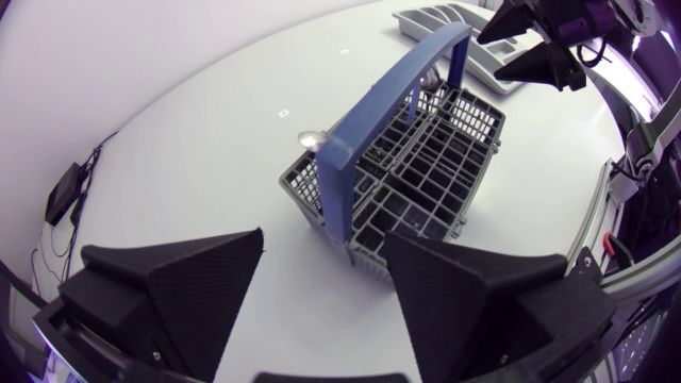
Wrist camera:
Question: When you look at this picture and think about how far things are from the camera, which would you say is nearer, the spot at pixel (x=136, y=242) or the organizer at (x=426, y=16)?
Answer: the spot at pixel (x=136, y=242)

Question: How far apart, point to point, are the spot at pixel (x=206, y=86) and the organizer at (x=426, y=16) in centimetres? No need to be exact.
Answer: 61 centimetres

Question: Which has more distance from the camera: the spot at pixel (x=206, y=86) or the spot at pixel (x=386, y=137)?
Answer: the spot at pixel (x=206, y=86)

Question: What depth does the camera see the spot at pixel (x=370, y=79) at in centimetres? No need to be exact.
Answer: 46 centimetres

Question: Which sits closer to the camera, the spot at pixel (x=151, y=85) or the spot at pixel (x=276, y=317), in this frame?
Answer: the spot at pixel (x=276, y=317)

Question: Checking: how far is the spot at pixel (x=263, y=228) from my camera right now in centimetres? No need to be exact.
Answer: 32 centimetres

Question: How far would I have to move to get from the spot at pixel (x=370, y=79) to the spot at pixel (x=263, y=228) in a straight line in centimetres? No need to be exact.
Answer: 35 centimetres

